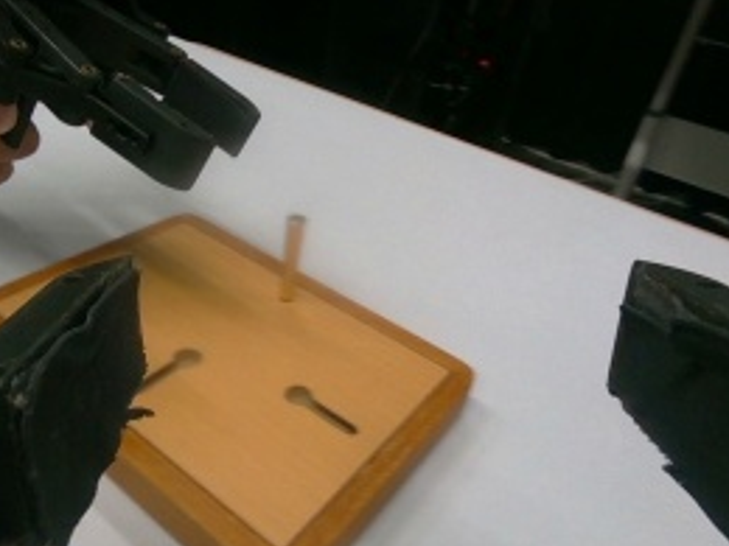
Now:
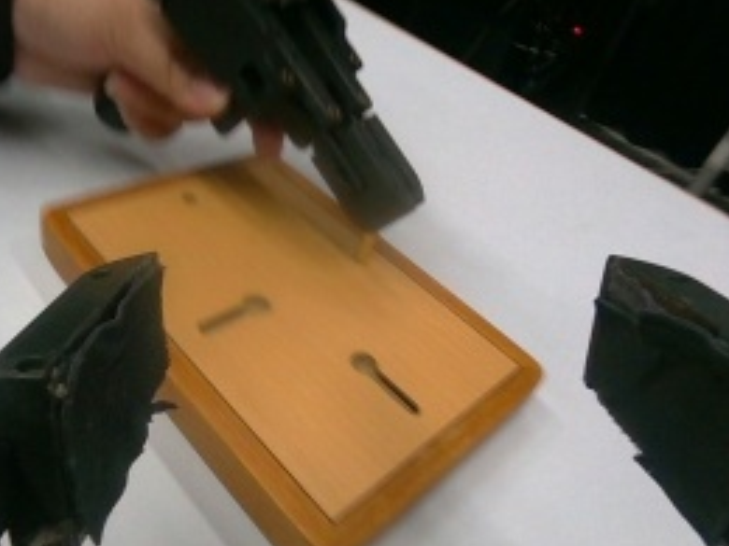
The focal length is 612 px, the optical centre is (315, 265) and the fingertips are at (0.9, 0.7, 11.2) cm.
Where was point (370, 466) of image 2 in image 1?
[313, 491]
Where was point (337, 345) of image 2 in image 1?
[270, 382]
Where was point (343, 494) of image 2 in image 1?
[288, 523]
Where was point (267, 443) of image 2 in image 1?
[208, 486]
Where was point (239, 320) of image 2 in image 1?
[171, 375]
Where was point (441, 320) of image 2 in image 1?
[370, 342]
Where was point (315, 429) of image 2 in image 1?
[255, 466]
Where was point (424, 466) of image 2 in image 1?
[367, 482]
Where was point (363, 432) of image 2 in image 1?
[302, 460]
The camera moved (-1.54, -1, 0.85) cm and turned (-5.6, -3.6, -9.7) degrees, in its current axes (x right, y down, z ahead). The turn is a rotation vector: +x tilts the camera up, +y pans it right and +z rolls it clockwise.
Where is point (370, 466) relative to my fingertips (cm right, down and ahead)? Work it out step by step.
Match in image 1: (313, 491)
Lens distortion: small
Corrected for the turn = (313, 491) rotated by (5.6, 3.6, 9.7) degrees = (319, 425)
Shift in x = 319 - 370 = -51 px
Pixels from centre = 319 - 315 = 4 px
Depth = (focal length * move right - pixels from centre * move ahead) / shift = (612 * (-1.54) - 4 * 0.85) / (-51) = (-942.48 - 3.4) / (-51) = -945.88 / (-51) = 18.5 cm
Right of the camera = (x - centre x) * depth / focal length = (370 - 315) * 18.5 / 612 = 1.7 cm
Down from the camera = (y - centre y) * depth / focal length = (466 - 265) * 18.5 / 612 = 6.1 cm
From the fingertips = (right, down, depth) - fingertips = (1.7, 6.1, 18.5) - (0.9, 0.7, 11.2) = (0.8, 5.4, 7.3) cm
Between the fingers? no
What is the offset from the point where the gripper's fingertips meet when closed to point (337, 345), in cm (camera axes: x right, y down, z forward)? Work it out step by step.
Match in image 1: (270, 382)
Lens distortion: small
Corrected for the turn = (270, 382) rotated by (5.6, 3.6, 9.7) degrees = (295, 315)
Shift in x = 295 - 337 = -42 px
Pixels from centre = 295 - 315 = -20 px
Depth = (focal length * move right - pixels from centre * move ahead) / shift = (612 * (-1.54) - (-20) * 0.85) / (-42) = (-942.48 - (-17)) / (-42) = -925.48 / (-42) = 22.0 cm
Right of the camera = (x - centre x) * depth / focal length = (337 - 315) * 22.0 / 612 = 0.8 cm
Down from the camera = (y - centre y) * depth / focal length = (345 - 265) * 22.0 / 612 = 2.9 cm
From the fingertips = (right, down, depth) - fingertips = (0.8, 2.9, 22.0) - (0.9, 0.7, 11.2) = (-0.1, 2.2, 10.8) cm
Between the fingers? no
